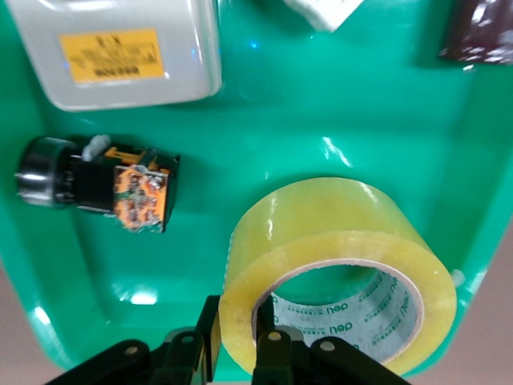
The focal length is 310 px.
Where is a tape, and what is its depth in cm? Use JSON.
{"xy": [393, 308], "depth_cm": 17.7}
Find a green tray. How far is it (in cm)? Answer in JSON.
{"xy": [361, 103], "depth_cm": 15.5}
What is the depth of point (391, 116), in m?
0.158
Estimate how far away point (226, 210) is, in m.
0.183
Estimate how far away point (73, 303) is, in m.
0.195
